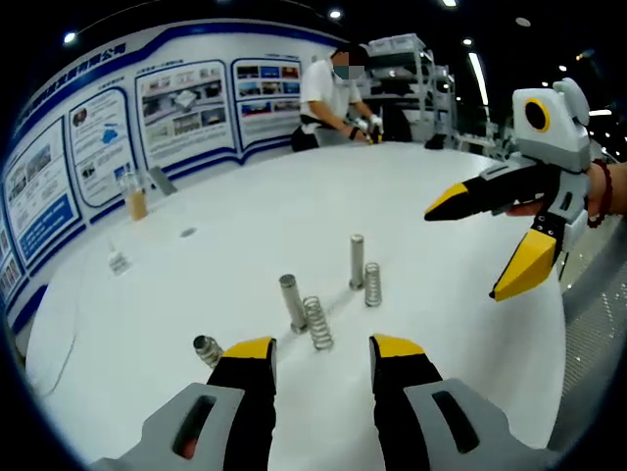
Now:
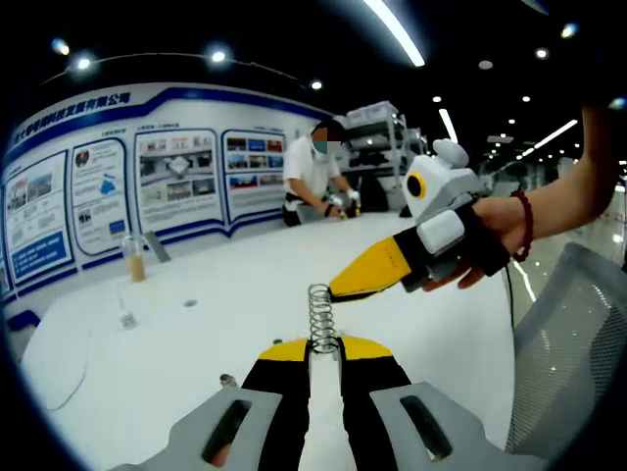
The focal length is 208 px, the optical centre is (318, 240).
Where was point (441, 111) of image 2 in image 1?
[471, 55]
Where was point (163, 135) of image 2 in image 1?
[166, 73]
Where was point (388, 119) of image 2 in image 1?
[415, 51]
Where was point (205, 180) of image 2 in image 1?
[214, 109]
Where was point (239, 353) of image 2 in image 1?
[240, 295]
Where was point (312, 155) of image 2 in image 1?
[332, 79]
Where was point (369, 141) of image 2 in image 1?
[392, 73]
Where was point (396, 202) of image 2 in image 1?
[420, 134]
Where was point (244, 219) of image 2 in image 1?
[258, 145]
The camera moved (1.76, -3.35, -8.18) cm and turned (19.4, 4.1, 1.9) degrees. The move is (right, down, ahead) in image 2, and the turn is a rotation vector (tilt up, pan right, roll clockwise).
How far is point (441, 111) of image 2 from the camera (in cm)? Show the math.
Same point in image 1: (471, 55)
Lens distortion: too large to triangulate
Depth ≈ 328.2 cm
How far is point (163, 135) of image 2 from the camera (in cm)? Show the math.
Same point in image 1: (166, 73)
Lens distortion: too large to triangulate
Depth ≈ 146.1 cm
